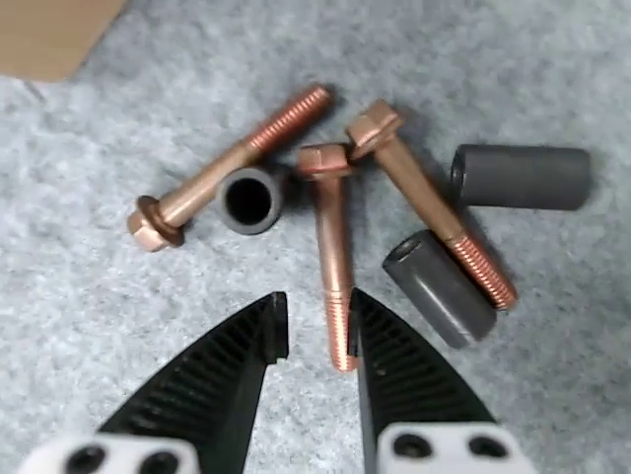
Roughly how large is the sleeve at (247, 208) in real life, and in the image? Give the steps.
Actual span ≈ 1.9 cm
Opposite edges: (240, 234), (259, 169)
Span in pixels = √((259 − 240)² + (234 − 169)²) = 68 px
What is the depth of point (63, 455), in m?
0.07
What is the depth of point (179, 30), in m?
0.15
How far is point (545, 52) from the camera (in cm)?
13.4
